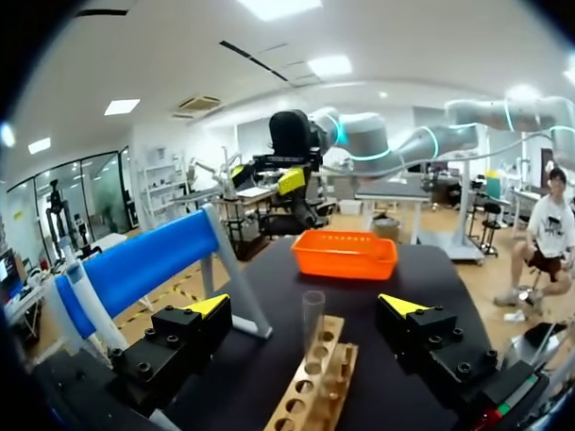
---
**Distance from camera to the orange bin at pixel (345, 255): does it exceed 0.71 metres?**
No.

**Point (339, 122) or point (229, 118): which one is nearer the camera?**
Point (339, 122) is nearer the lens.

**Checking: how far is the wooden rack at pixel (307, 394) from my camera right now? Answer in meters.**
It's about 0.159 metres away.

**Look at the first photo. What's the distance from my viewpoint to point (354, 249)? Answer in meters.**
The camera is 0.626 metres from point (354, 249).

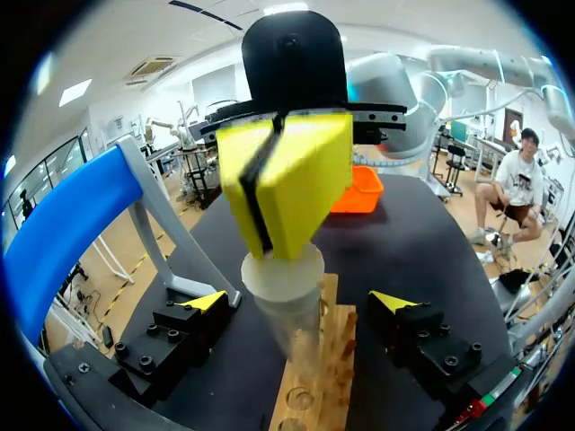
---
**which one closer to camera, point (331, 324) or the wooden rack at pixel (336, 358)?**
The wooden rack at pixel (336, 358) is closest.

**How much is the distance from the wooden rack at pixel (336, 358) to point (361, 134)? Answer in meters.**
About 0.228 metres, straight-line.

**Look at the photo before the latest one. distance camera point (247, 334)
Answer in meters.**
It's 0.362 metres away.

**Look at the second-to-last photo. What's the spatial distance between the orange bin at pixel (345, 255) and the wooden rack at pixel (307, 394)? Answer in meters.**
I get 0.376 metres.

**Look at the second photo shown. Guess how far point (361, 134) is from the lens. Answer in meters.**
It's about 0.111 metres away.

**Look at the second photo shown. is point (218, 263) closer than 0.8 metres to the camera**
Yes.

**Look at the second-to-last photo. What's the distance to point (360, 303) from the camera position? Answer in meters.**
Close to 0.419 metres.

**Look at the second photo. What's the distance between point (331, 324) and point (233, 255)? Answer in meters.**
Best guess: 0.230 metres.

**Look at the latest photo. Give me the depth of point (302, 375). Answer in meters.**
Looks like 0.159 metres.

